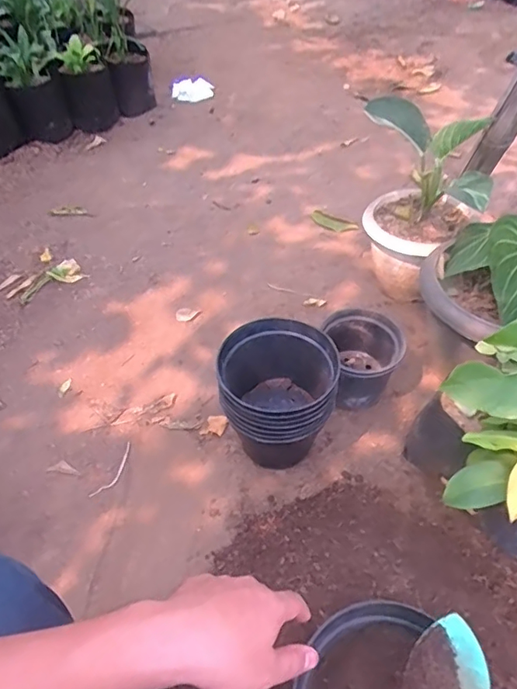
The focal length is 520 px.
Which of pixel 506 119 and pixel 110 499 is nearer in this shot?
pixel 110 499

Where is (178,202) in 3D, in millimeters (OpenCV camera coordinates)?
(-199, -356, 1293)

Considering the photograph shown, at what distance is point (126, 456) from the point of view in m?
0.846

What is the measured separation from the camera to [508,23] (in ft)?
6.513

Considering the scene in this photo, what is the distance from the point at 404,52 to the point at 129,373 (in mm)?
1603

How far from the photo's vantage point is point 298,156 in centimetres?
142.7

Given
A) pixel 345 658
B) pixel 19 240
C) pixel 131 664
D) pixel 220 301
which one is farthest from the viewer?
pixel 19 240

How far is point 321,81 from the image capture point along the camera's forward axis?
1.720 meters

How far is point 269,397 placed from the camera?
2.711ft

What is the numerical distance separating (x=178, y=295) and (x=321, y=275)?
31.4 cm

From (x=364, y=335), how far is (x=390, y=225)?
0.807 ft

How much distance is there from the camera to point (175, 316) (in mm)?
1046

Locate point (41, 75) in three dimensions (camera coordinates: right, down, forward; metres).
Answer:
(-0.549, -0.680, 1.308)

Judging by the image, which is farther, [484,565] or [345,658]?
[484,565]

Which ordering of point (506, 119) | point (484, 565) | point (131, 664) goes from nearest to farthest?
point (131, 664)
point (484, 565)
point (506, 119)

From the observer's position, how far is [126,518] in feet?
2.563

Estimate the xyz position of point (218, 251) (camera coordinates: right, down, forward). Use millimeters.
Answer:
(-91, -213, 1180)

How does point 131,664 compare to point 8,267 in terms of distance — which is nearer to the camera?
point 131,664

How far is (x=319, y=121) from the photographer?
1558 mm

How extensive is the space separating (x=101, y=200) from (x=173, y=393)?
2.047ft

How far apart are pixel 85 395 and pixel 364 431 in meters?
0.495

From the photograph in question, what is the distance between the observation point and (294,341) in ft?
2.734

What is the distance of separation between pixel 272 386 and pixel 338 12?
6.218 ft
